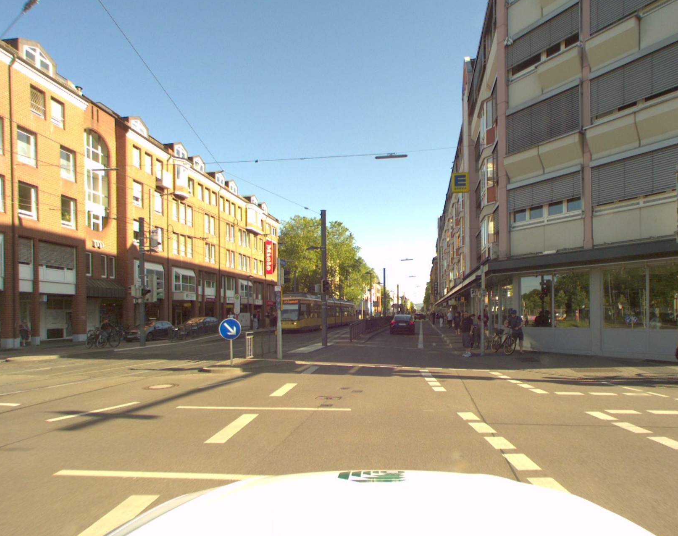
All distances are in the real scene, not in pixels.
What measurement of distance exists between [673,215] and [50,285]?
108ft

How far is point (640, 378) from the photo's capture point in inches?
368

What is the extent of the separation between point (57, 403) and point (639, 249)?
50.7 ft

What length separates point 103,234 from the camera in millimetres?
33687

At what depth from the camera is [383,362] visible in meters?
13.0

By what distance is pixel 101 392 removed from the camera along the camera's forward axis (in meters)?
8.39

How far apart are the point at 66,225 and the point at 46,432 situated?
28.8m

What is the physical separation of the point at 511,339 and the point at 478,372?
533 centimetres

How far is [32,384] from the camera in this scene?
9.57 m

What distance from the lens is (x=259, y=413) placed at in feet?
21.0

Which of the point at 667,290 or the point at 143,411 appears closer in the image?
the point at 143,411

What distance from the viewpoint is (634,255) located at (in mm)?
12564

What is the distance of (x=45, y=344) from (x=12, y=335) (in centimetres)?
237

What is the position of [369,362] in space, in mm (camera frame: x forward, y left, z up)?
(13007, -1048, -3061)

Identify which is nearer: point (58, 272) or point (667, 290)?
point (667, 290)

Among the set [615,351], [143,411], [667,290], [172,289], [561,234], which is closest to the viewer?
[143,411]

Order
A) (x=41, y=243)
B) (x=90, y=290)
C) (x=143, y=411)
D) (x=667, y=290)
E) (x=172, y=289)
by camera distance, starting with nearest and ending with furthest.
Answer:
(x=143, y=411)
(x=667, y=290)
(x=41, y=243)
(x=90, y=290)
(x=172, y=289)

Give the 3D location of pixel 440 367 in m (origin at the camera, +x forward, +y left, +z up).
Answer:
(11.73, -3.05, -2.94)

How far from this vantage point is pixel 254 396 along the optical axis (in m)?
7.73

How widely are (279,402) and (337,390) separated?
1.50 metres

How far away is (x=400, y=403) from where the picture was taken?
22.6 ft

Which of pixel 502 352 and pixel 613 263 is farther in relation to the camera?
pixel 502 352

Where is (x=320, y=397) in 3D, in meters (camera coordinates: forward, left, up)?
(7.56, 0.33, -2.44)
